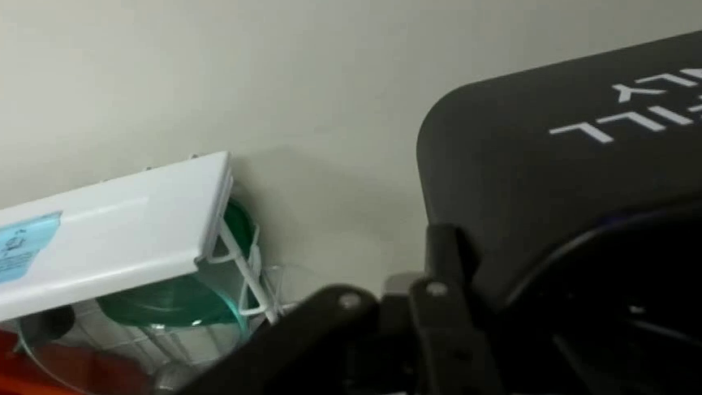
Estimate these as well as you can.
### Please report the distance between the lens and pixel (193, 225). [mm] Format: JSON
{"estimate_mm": 312}

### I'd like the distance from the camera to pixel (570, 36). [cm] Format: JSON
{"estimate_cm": 36.8}

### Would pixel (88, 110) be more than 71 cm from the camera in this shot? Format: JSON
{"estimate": false}

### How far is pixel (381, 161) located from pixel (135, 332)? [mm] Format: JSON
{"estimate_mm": 259}

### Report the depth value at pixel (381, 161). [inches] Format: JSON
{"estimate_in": 16.5}

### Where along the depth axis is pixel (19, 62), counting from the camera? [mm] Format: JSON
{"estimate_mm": 370}

